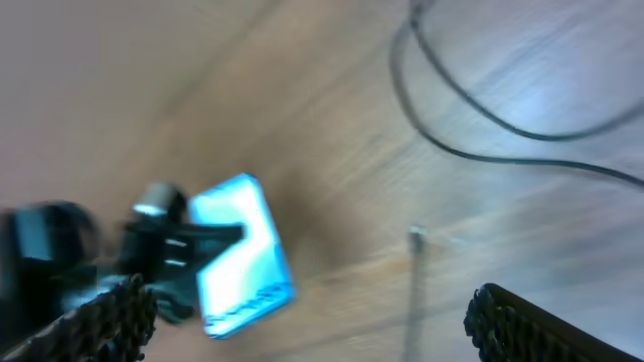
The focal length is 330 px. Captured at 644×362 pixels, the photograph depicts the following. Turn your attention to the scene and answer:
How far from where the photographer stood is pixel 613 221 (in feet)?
0.871

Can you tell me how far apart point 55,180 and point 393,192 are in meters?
0.703

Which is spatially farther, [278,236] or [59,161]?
[59,161]

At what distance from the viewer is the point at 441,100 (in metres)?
0.339

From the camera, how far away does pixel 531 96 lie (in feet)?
0.969

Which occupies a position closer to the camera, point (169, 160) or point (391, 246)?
point (391, 246)

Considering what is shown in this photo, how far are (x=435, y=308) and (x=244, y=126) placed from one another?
1.164ft

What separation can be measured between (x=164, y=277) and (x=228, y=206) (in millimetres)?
87

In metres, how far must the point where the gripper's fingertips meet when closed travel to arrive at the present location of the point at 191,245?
0.225

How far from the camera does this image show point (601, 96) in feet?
0.882

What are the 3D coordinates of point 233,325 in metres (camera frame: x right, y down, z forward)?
(-0.072, 0.124, 0.276)

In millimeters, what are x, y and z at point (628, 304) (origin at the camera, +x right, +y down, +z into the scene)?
(249, 101, 261)

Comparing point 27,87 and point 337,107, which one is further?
point 27,87

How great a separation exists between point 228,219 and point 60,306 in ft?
0.507

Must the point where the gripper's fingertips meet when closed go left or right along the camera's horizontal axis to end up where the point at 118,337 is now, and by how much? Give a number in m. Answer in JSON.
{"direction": "left", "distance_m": 0.048}

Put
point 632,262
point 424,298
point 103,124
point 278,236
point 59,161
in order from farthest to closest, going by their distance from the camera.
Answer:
1. point 59,161
2. point 103,124
3. point 278,236
4. point 424,298
5. point 632,262

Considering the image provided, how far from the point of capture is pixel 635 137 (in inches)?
10.16

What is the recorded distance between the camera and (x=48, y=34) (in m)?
0.386

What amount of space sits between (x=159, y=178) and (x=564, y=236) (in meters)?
0.618

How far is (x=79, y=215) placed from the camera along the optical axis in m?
0.331

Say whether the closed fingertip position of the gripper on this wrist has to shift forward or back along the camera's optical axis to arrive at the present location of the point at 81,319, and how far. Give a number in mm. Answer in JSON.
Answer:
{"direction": "back", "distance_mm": 26}

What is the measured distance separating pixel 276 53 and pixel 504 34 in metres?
0.284

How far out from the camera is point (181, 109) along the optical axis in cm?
58.0

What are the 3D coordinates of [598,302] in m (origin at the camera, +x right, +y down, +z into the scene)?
(0.234, 0.103, 0.271)

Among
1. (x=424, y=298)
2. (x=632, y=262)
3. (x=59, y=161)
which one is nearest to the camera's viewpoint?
(x=632, y=262)

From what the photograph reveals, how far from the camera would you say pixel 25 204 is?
71.5cm

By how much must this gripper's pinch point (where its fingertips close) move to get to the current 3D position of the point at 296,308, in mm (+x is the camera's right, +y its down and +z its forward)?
(-31, 140, 347)
